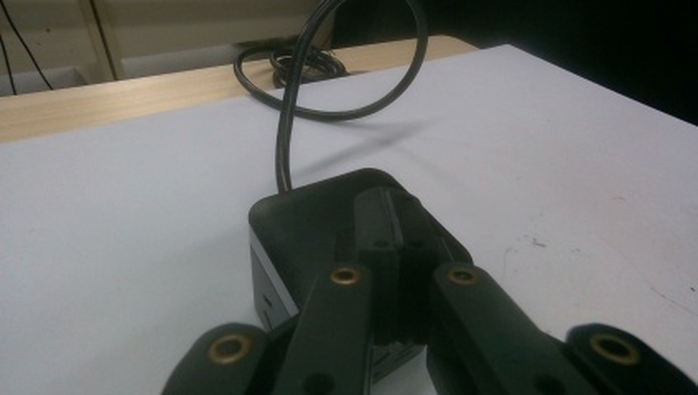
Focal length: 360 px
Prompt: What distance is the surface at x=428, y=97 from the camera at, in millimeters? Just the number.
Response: 331

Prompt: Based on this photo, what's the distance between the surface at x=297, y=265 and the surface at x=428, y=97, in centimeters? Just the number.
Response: 28.2

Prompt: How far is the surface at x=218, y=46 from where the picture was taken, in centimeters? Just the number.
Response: 140.7

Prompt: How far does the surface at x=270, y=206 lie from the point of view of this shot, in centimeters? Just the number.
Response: 12.1

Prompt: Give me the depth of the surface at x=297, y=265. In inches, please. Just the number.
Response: 3.4

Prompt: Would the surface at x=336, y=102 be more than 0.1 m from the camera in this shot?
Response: yes

